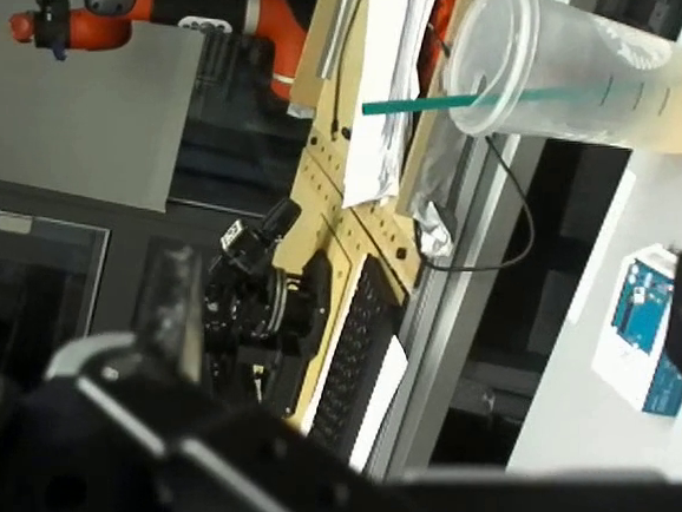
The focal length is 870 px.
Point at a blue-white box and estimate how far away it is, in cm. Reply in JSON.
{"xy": [642, 330], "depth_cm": 57.1}
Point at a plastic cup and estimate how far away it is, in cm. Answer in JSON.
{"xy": [599, 81], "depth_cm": 51.9}
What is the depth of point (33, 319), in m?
2.756
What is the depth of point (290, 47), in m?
1.730
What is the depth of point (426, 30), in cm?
93.8
